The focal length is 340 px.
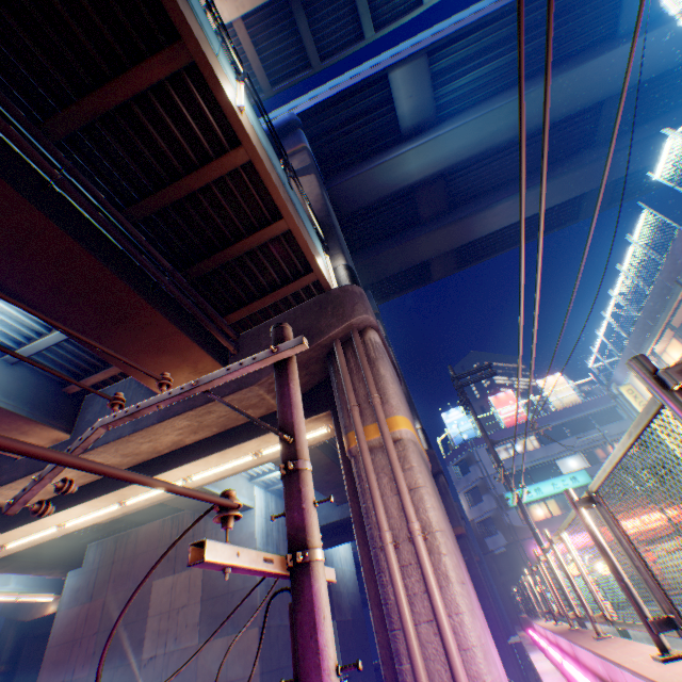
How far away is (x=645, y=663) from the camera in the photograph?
271cm

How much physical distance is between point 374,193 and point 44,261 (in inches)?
829

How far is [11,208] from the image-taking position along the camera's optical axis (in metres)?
5.57

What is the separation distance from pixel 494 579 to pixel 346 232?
1353 inches

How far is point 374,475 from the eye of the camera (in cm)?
676

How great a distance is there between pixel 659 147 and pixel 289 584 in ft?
127

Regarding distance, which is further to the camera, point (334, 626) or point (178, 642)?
point (334, 626)

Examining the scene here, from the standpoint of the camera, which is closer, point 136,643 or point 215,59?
point 215,59

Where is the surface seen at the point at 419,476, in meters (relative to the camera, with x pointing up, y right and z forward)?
(-2.70, 1.56, 6.79)

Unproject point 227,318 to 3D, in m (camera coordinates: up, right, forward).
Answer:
(0.66, -3.26, 9.78)

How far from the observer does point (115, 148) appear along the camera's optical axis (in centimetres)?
668

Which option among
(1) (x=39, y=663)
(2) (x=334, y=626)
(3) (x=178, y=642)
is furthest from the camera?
(1) (x=39, y=663)

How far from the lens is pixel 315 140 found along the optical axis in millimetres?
22219

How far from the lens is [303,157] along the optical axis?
17812mm

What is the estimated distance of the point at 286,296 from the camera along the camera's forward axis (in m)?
10.3

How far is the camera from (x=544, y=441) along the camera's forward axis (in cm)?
3559

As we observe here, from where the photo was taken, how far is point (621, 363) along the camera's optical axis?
2398 cm

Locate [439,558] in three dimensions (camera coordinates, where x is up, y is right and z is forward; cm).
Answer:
(-374, 169, 585)

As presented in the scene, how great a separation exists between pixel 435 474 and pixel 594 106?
2741 centimetres

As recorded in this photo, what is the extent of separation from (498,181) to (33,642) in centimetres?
4768

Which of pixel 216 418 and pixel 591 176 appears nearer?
pixel 216 418

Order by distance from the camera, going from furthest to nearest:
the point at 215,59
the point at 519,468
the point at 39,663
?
the point at 519,468 → the point at 39,663 → the point at 215,59

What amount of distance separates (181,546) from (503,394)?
36.5 meters
